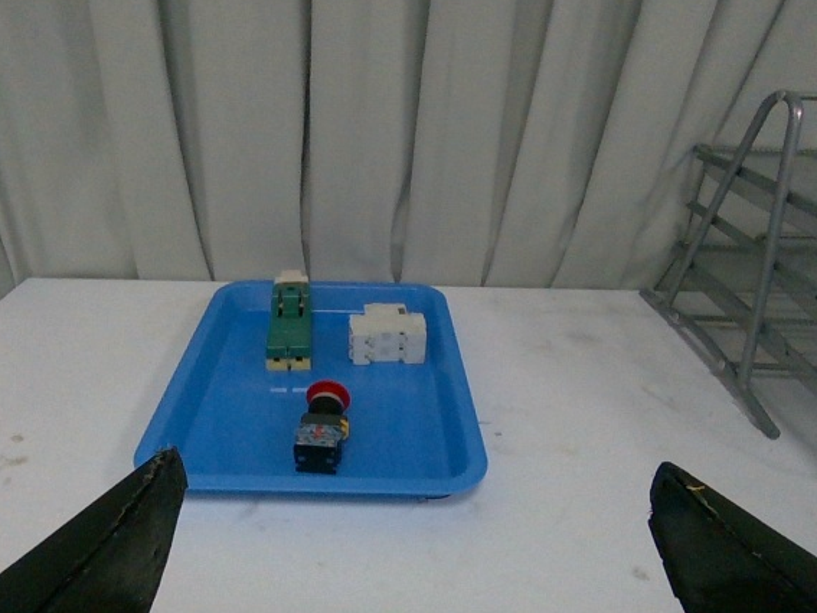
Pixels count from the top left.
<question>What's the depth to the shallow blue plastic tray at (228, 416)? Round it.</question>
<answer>Approx. 52 cm.</answer>
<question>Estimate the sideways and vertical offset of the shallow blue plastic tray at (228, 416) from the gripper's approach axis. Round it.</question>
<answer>Left 12 cm and down 25 cm.</answer>
